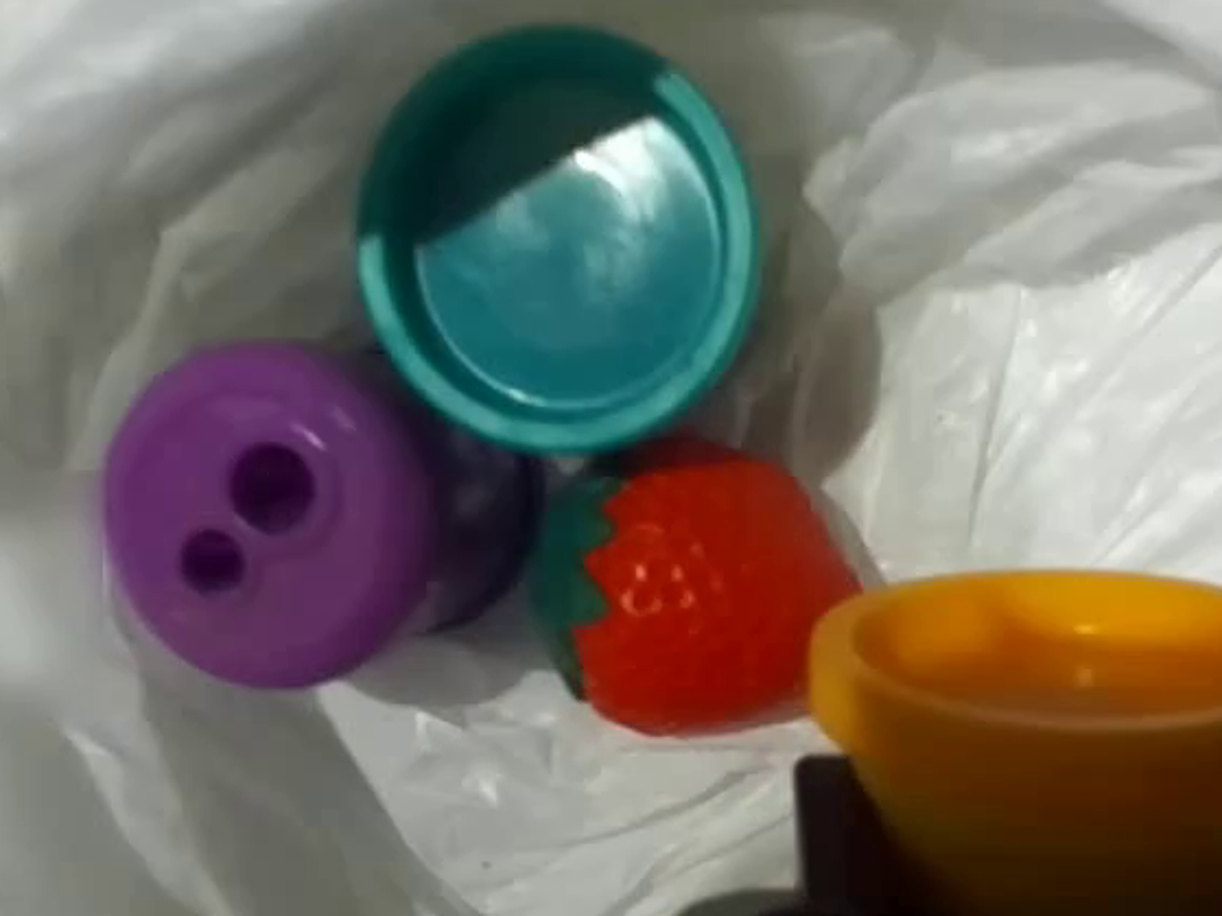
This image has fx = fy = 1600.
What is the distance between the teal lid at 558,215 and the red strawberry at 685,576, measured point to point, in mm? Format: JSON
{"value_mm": 49}
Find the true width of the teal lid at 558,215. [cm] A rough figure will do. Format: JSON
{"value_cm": 5}
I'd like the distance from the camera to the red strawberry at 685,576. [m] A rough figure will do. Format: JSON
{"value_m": 0.21}
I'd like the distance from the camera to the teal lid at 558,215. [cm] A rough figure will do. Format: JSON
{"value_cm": 20}
